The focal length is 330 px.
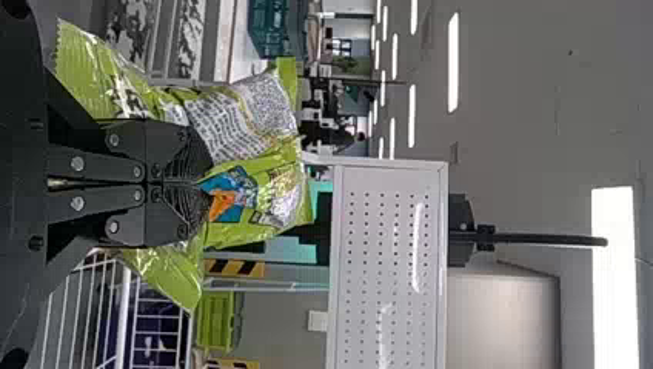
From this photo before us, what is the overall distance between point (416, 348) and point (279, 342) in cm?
179.9

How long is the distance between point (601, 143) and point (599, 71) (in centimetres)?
42.2

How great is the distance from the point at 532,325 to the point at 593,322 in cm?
39.7

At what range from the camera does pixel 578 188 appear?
203.3 centimetres

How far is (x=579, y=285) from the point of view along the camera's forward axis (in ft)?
6.431

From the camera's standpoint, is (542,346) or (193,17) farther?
(193,17)

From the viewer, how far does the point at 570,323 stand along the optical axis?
2008 mm

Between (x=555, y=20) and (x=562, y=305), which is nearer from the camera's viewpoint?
(x=562, y=305)

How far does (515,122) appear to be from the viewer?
276.3 cm

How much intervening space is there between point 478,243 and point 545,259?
120.8 cm

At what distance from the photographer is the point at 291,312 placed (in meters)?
2.136

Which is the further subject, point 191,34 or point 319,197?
point 191,34

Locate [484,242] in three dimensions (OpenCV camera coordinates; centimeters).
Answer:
(66.9, 25.1, 140.9)

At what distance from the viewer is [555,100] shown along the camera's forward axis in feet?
7.497

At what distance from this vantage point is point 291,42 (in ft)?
5.737

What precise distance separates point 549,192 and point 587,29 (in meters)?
1.049

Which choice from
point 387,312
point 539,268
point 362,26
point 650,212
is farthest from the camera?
point 362,26

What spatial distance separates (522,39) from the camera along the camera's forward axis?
2747 mm

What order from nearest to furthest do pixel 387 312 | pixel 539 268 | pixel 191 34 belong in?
pixel 387 312, pixel 539 268, pixel 191 34

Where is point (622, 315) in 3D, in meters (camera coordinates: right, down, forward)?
(1.416, 0.637, 1.581)

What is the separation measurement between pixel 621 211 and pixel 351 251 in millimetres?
1772

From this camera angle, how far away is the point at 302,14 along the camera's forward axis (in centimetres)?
180.8

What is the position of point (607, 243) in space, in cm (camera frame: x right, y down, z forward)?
(118.2, 25.5, 138.9)
